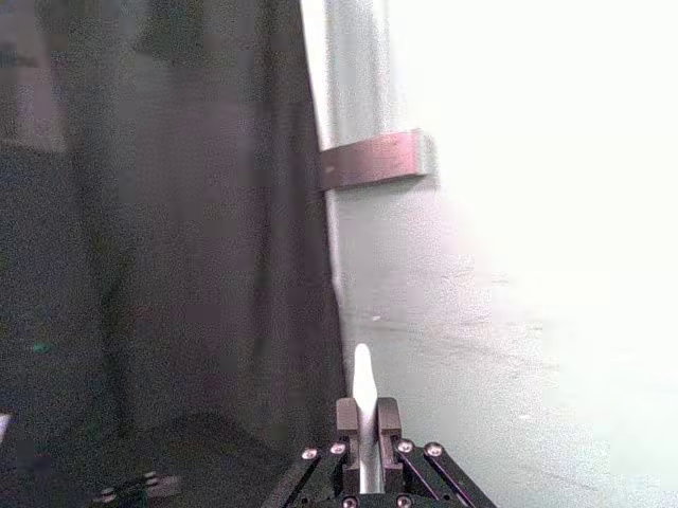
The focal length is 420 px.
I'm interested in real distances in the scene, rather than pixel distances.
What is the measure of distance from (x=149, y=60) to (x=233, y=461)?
757mm

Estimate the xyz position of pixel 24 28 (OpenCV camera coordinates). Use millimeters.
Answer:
(-521, -378, 690)

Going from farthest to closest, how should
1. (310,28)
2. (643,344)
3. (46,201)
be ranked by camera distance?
(310,28) → (46,201) → (643,344)

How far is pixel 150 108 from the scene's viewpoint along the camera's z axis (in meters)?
0.802

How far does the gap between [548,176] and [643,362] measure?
30.2 cm

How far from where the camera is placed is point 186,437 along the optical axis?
0.797 metres

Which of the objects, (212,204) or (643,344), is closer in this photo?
(643,344)

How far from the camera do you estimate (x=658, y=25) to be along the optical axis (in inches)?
21.25

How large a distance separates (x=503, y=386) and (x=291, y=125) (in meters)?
0.688

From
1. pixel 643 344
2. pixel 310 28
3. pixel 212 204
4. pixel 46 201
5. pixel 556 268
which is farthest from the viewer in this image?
pixel 310 28

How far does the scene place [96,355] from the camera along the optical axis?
77.7 centimetres

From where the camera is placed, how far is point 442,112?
763mm

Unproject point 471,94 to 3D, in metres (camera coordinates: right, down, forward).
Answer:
(0.232, -0.278, 0.720)

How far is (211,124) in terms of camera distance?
864 mm

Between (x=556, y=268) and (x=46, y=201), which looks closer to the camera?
(x=556, y=268)

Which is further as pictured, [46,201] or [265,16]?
[265,16]

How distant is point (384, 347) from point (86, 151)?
69.6cm

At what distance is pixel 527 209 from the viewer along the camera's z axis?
67.6 cm

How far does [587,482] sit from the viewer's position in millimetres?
652

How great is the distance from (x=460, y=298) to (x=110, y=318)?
663 mm

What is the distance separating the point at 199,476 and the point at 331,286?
46.0cm

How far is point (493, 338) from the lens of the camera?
29.05 inches

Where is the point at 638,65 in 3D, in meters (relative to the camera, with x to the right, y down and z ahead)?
(0.404, -0.256, 0.558)
